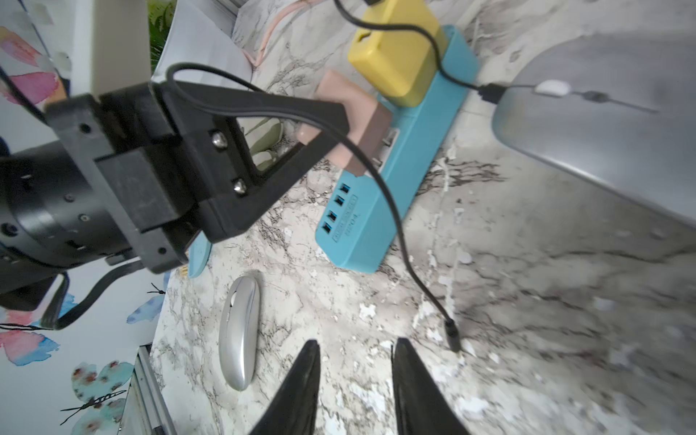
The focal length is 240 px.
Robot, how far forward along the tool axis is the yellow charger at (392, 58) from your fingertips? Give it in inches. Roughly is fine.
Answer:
3
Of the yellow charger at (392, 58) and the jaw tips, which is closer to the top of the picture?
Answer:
The yellow charger at (392, 58)
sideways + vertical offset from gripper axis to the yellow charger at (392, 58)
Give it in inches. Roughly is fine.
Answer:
right: 1, up: 4
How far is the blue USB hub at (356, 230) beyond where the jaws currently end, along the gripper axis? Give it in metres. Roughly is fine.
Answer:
0.08
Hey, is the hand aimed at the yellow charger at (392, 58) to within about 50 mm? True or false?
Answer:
False
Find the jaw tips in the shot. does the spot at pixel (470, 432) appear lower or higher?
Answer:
Lower
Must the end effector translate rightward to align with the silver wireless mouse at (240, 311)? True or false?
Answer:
False
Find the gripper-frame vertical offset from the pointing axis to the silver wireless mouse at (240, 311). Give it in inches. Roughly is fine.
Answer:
down: 5
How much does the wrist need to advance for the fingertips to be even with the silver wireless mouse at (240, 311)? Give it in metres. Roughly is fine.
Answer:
0.13
